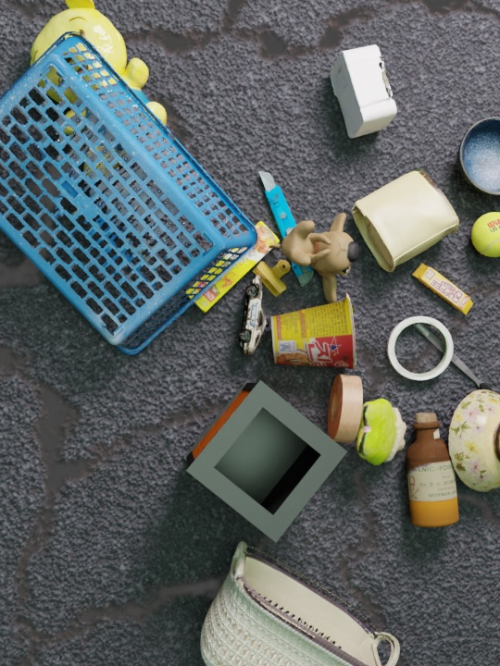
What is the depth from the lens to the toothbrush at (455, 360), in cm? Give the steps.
Edges: (419, 323), (488, 389)
True size parallel to the image plane: about 14.0 cm
Size in the image = sqrt((488 - 419)^2 + (389 - 323)^2) = 95 px
Focal length: about 850 px
Distance from the camera = focal length * true size / size in the image = 850 * 14.0 / 95 = 125.3 cm
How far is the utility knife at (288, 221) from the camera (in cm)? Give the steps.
Edges: (266, 171), (307, 284)
True size parallel to the image plane: about 17.1 cm
Size in the image = sqrt((307 - 266)^2 + (284 - 171)^2) = 120 px
Distance from the camera = focal length * true size / size in the image = 850 * 17.1 / 120 = 121.1 cm
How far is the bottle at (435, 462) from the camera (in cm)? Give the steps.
Edges: (424, 412), (435, 527)
True size parallel to the image plane: about 16.4 cm
Size in the image = sqrt((435 - 424)^2 + (527 - 412)^2) = 116 px
Distance from the camera = focal length * true size / size in the image = 850 * 16.4 / 116 = 120.2 cm
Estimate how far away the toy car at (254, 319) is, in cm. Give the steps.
Edges: (259, 276), (247, 355)
True size parallel to the image plane: about 11.1 cm
Size in the image = sqrt((259 - 247)^2 + (355 - 276)^2) = 80 px
Distance from the camera = focal length * true size / size in the image = 850 * 11.1 / 80 = 117.9 cm
